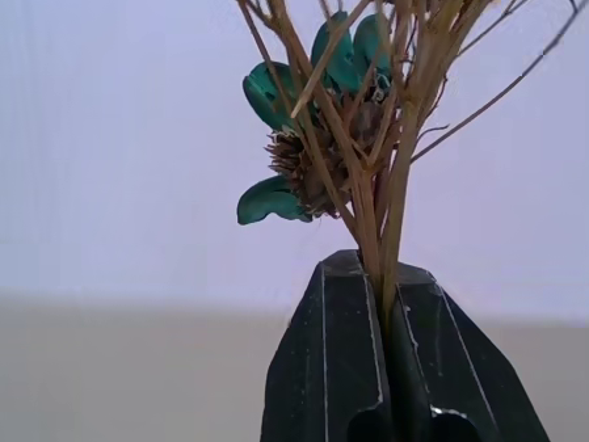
I need to know which of point [341, 97] and point [51, 42] is farther from the camera. Answer in a sentence. Between point [341, 97] and point [51, 42], the object deeper in the scene is point [51, 42].
I need to know which of point [16, 89] and point [354, 304] is farther from the camera. Answer in a sentence. Between point [16, 89] and point [354, 304], the object deeper in the scene is point [16, 89].
I need to know which of point [491, 392] and point [322, 210] is farther from the camera. Answer in a sentence. Between point [491, 392] and point [322, 210], the object deeper in the scene is point [322, 210].
Please estimate how far point [16, 89] lies from point [491, 392]. Answer in a sentence. A straight line from point [16, 89] to point [491, 392] would be 26.3 inches long.
Can you tell how far point [461, 28] is from the camera? Answer in a sentence. Measured from the camera, point [461, 28] is 3.5 inches away.
Could you work out the distance between point [51, 42] and point [341, 97]? Answer in a sentence. In the real scene, point [51, 42] and point [341, 97] are separated by 23.5 inches, point to point.
